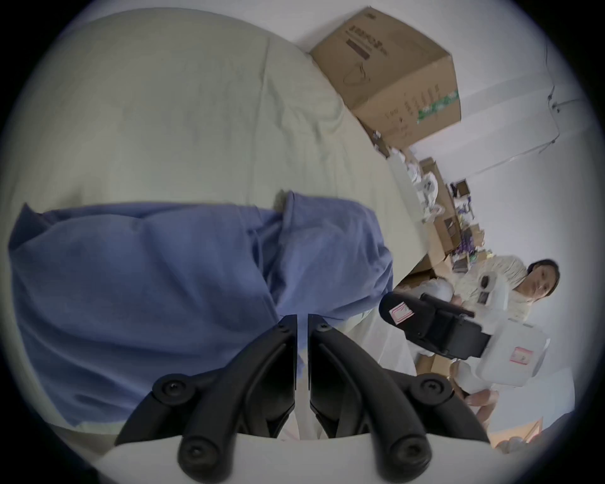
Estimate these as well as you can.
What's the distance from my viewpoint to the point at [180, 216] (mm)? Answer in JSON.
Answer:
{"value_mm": 117}
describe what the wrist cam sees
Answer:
A fisheye view of a pale surface with a piece of fabric lying on it and the black gripper jaws at the bottom. A large box sits at the far edge, with more boxes and clutter behind it. On the right there's a person and a black and white piece of equipment that looks like another gripper or robot arm.
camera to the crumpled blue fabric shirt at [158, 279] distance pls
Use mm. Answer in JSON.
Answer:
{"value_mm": 99}
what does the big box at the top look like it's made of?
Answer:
It looks like brown cardboard.
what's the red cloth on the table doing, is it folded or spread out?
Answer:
The cloth is blue, not red, and it's mostly spread out with one part bunched or folded over.
